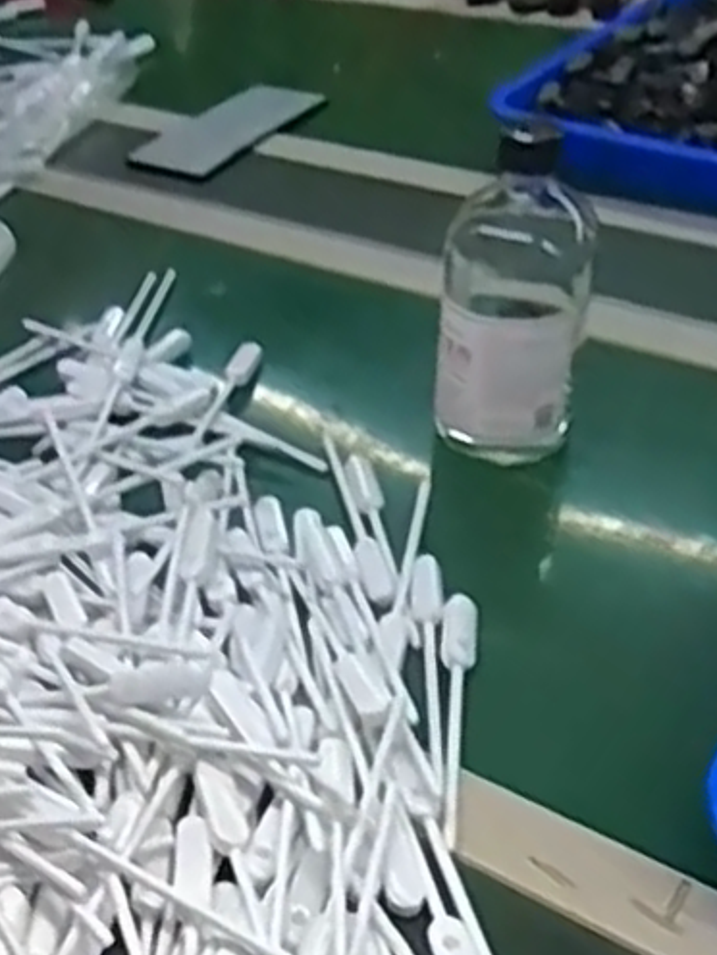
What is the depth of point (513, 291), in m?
0.579
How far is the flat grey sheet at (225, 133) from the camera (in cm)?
100.7
